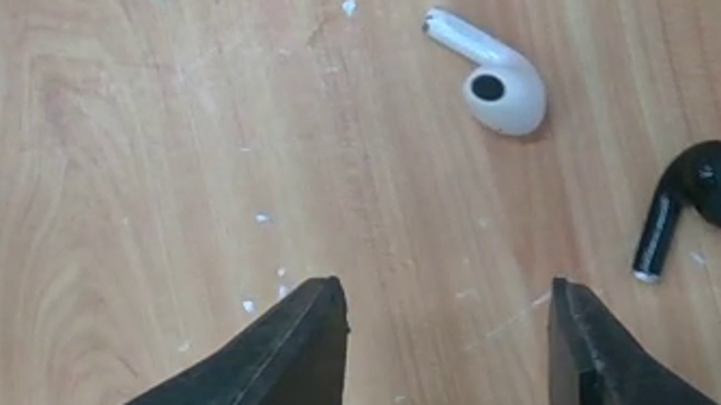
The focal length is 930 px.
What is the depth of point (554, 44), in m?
0.193
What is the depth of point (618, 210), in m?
0.191
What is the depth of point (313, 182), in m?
0.192
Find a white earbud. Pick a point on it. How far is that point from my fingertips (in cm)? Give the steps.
Where the fingertips would meet: at (435, 307), depth ≈ 14.9 cm
White earbud: at (504, 91), depth ≈ 17.9 cm
Ahead = object depth - fingertip depth = 17.9 - 14.9 = 3.0 cm
Right of the fingertips ≈ 1.2 cm
Down from the fingertips ≈ -3.8 cm
Distance = √(ahead² + right² + down²) = √(3.0² + 1.2² + (-3.8)²) = 5.0 cm
